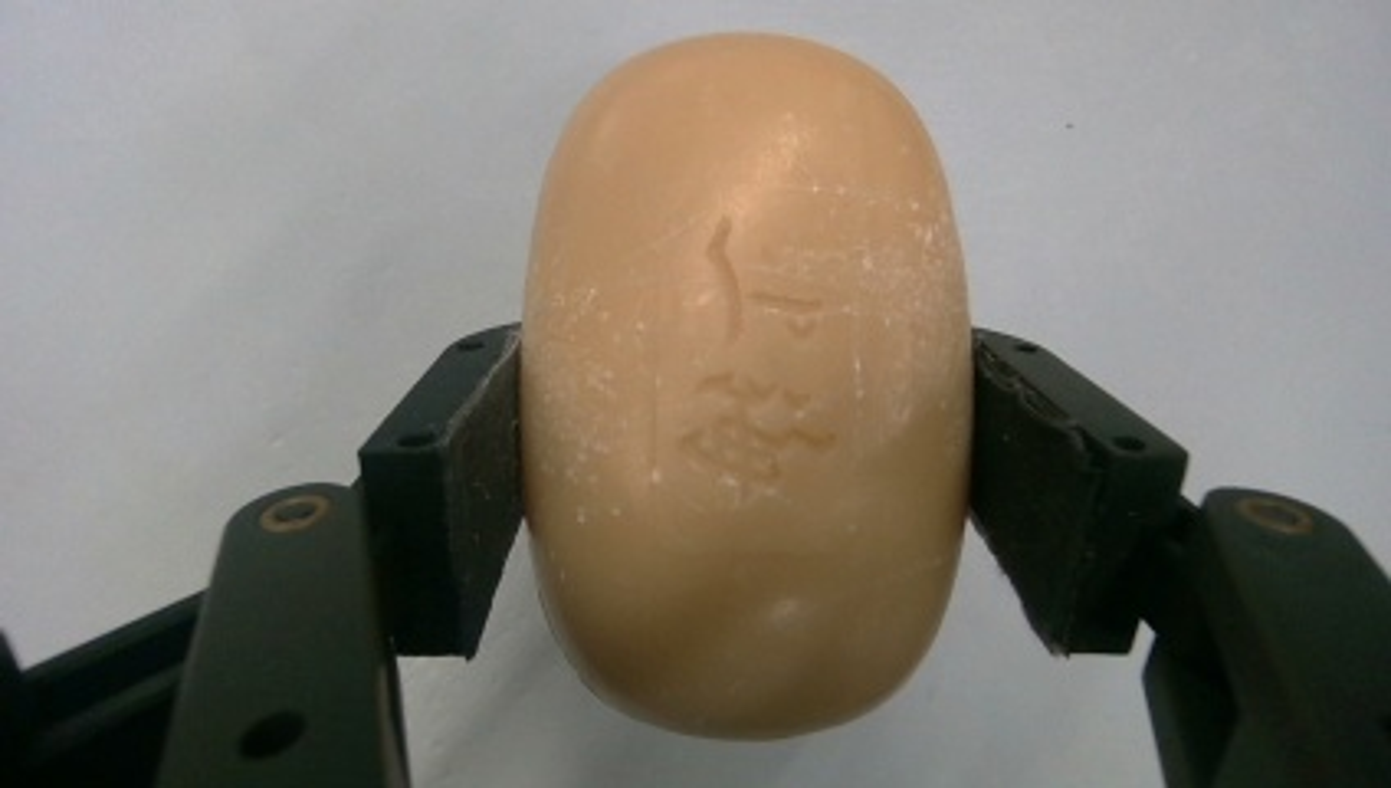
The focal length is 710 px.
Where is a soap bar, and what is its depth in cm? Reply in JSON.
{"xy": [746, 323], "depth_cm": 8.1}
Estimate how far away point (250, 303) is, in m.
0.154
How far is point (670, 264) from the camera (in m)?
0.083
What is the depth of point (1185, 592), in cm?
7.0
